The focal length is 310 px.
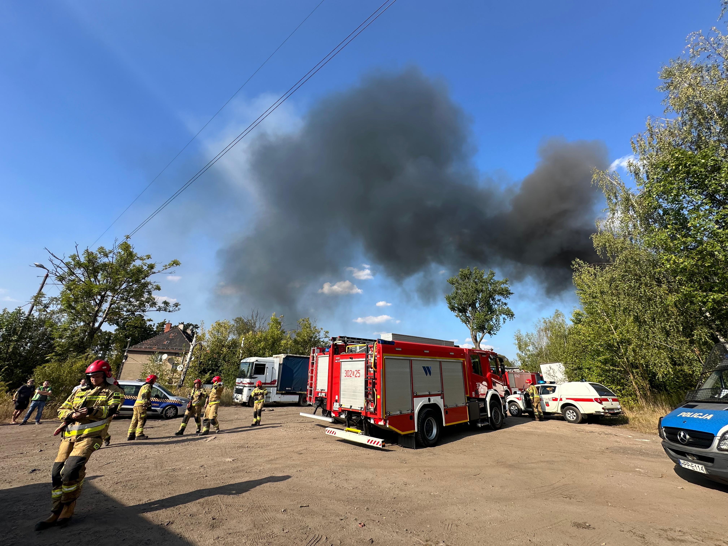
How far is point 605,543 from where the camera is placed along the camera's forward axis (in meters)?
3.74

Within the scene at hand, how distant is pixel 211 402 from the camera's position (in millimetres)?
10305

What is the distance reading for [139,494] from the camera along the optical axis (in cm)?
480

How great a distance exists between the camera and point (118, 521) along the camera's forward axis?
12.7 feet

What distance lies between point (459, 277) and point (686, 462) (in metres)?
30.6

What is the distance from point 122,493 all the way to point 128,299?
72.1ft

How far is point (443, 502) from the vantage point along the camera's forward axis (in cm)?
491

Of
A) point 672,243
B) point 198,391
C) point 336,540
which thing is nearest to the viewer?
point 336,540

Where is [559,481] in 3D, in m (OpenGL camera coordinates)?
(3.81, -4.06, -6.09)

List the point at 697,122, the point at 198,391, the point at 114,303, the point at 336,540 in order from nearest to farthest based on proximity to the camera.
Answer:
the point at 336,540, the point at 198,391, the point at 697,122, the point at 114,303

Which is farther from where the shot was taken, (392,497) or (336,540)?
(392,497)

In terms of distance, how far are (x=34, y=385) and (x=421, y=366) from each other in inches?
630

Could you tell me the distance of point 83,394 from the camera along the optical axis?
4.17 meters

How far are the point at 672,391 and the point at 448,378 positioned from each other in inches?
531

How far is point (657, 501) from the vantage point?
510 centimetres

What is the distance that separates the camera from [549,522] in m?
4.27

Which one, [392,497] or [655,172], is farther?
[655,172]

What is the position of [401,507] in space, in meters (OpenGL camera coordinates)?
(0.56, -3.51, -4.70)

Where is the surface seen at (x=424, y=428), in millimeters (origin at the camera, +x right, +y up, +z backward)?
(1750, -4545, -9141)

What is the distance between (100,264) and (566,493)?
27542mm

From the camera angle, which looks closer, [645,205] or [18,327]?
[645,205]

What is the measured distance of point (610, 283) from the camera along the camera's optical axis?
17062 mm

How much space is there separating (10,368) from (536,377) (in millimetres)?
42590
